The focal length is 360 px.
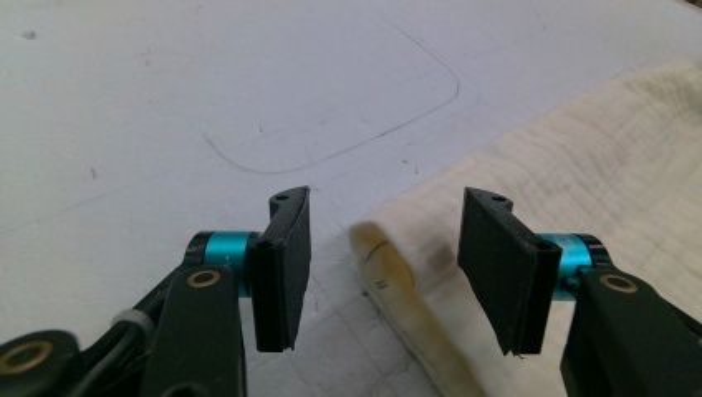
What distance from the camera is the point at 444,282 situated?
10.6cm

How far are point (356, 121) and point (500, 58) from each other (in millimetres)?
126

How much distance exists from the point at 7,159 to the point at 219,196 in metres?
0.078

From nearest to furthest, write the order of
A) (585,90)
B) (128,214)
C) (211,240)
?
(211,240) → (128,214) → (585,90)

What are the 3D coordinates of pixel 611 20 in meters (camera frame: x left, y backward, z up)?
(-0.225, -0.308, 0.154)

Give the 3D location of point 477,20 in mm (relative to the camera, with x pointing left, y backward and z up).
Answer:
(-94, -265, 132)

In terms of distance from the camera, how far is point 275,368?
0.105m

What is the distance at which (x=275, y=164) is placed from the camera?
0.496 ft

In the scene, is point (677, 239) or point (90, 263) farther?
point (677, 239)

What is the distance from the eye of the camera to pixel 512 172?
0.160 meters

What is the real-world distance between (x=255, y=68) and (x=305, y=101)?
0.035 m

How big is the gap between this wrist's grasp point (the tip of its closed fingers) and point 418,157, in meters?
0.063

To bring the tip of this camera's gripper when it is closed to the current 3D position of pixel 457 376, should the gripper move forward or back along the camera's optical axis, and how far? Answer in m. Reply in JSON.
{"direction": "back", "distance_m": 0.020}

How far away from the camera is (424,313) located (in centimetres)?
10.0

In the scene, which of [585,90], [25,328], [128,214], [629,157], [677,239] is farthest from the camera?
[585,90]

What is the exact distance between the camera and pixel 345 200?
14.5 centimetres

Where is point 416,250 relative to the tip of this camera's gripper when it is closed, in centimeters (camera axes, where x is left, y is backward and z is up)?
(-1.0, 0.7, -0.8)

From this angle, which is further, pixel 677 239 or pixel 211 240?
pixel 677 239

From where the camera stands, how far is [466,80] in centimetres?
21.3

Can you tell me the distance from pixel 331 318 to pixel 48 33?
0.200 m

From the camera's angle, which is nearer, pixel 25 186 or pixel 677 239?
pixel 25 186

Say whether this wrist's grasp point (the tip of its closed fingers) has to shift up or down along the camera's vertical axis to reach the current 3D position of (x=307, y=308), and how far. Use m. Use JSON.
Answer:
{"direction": "down", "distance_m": 0.028}

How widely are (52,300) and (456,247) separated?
0.405 ft

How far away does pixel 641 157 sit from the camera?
0.189 metres

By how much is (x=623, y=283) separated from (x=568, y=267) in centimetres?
1.1

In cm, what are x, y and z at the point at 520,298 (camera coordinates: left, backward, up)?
(-3.4, -7.2, -2.0)

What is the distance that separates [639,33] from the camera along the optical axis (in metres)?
0.301
